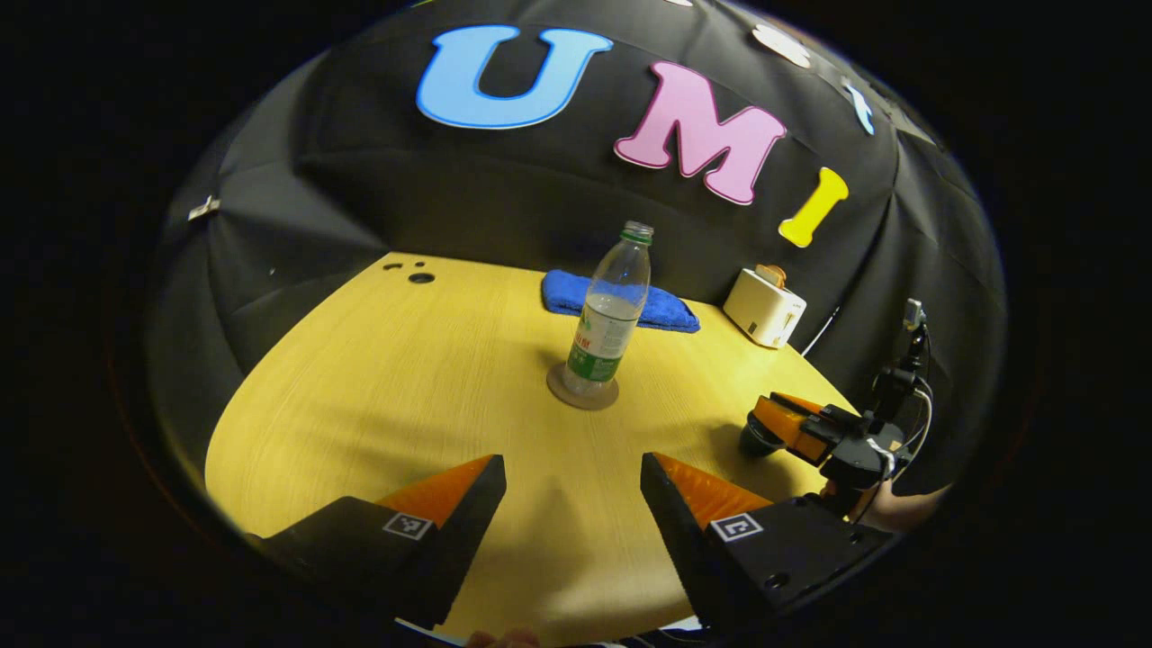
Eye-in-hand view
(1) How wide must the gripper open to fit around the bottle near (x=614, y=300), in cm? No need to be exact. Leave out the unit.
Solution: 6
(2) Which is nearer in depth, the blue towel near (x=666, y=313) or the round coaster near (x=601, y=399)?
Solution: round coaster
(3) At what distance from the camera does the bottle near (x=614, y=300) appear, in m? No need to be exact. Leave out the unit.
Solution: 0.28
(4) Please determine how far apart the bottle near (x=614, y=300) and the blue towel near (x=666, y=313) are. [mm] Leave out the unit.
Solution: 333
